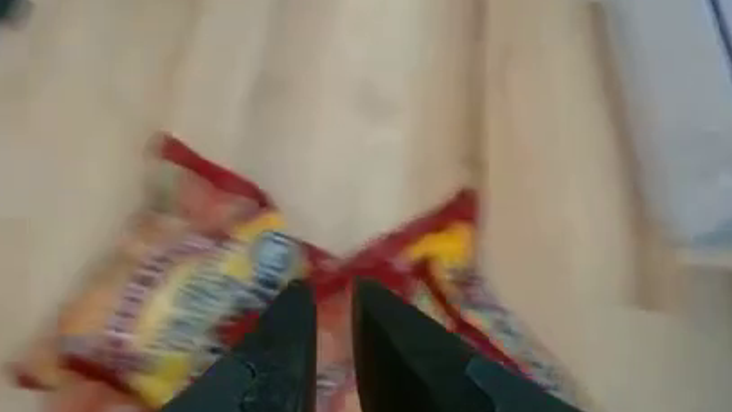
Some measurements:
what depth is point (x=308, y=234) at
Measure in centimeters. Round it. Close to 29cm.
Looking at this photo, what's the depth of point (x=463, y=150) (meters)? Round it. Depth: 0.32m.
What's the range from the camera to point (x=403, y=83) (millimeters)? Looks like 338mm.
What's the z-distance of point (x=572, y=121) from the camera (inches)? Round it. Roughly 13in from the viewpoint.
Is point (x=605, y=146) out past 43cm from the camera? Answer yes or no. No.
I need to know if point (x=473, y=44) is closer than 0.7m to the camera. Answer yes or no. Yes.
